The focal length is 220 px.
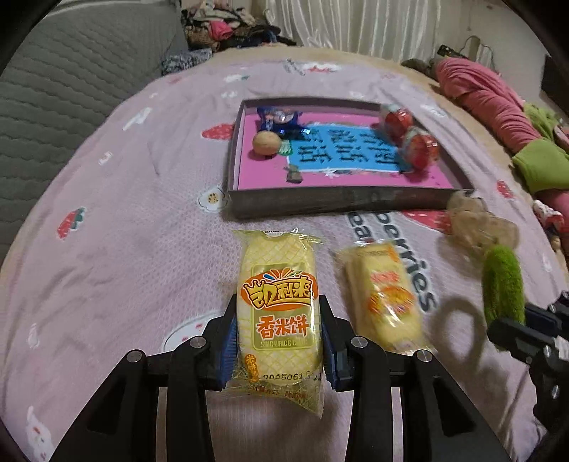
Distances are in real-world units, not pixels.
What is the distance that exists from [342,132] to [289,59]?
22.75 inches

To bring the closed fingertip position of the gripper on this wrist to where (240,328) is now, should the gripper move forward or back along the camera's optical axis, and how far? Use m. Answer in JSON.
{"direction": "back", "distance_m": 0.039}

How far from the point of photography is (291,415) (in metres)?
0.11

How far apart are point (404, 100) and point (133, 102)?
28.43 inches

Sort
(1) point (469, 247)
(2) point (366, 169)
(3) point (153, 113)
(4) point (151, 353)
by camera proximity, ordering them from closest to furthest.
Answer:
(4) point (151, 353) < (1) point (469, 247) < (2) point (366, 169) < (3) point (153, 113)

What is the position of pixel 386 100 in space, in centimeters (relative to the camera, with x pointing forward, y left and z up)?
(37.6, -23.6, 32.4)

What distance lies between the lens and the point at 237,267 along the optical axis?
17.5 centimetres

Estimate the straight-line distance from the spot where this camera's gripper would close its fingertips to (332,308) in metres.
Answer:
0.05

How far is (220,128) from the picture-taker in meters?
0.30

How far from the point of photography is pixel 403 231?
0.645 ft

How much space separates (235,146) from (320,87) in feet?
1.03

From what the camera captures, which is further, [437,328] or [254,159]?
[254,159]

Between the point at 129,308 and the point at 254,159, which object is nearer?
the point at 129,308

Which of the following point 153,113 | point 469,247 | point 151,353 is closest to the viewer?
point 151,353

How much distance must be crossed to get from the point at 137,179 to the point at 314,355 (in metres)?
0.29

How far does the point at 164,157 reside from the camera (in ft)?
0.86

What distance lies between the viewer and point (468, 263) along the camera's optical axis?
16.3cm

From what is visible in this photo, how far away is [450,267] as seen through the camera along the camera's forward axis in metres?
0.17

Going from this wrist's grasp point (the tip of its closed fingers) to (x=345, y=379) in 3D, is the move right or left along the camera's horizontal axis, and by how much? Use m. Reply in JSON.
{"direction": "right", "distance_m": 0.023}

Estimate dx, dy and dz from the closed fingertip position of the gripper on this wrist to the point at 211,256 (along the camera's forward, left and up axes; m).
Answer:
(0.049, 0.059, 0.024)

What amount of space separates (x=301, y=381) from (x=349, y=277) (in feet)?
0.33

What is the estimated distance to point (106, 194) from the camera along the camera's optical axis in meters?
0.22

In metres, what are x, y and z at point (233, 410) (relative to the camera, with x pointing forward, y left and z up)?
(0.109, 0.031, -0.108)

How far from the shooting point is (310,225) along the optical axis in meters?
0.20

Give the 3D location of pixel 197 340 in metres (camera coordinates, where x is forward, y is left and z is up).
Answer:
(0.077, 0.033, -0.039)

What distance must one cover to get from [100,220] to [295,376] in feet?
0.86

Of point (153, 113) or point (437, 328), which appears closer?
point (437, 328)
